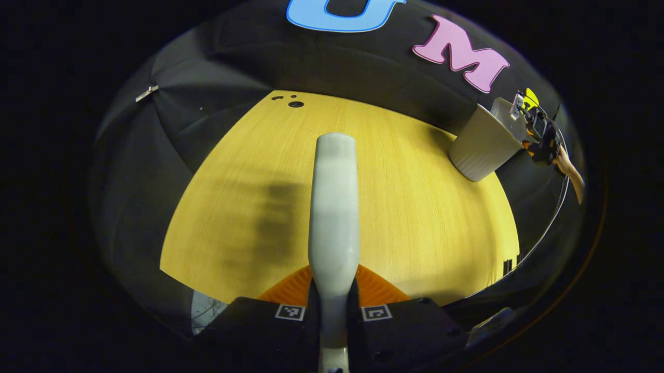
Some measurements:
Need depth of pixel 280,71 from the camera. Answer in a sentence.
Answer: Relative to the camera, pixel 280,71 sits at a depth of 40.8 centimetres.
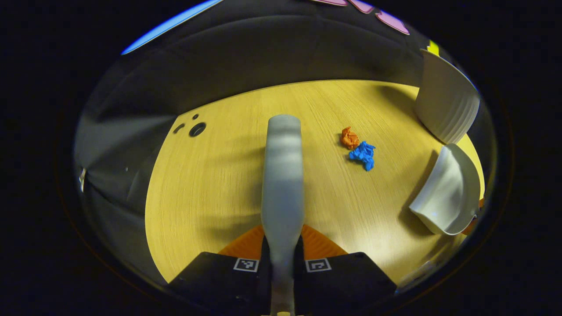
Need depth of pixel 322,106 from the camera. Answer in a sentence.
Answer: Relative to the camera, pixel 322,106 sits at a depth of 27.4 centimetres.
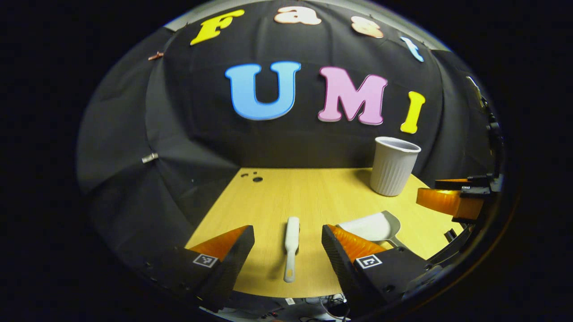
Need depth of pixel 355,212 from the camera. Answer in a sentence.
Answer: Relative to the camera, pixel 355,212 sits at a depth of 46.5 centimetres.
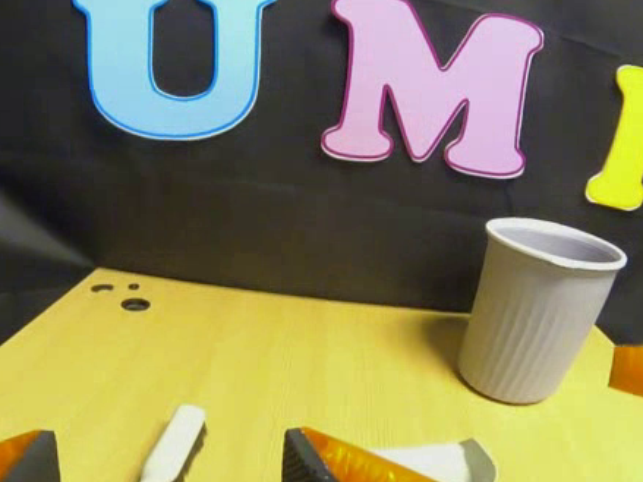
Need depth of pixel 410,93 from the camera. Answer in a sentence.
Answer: Relative to the camera, pixel 410,93 sits at a depth of 68.4 centimetres.
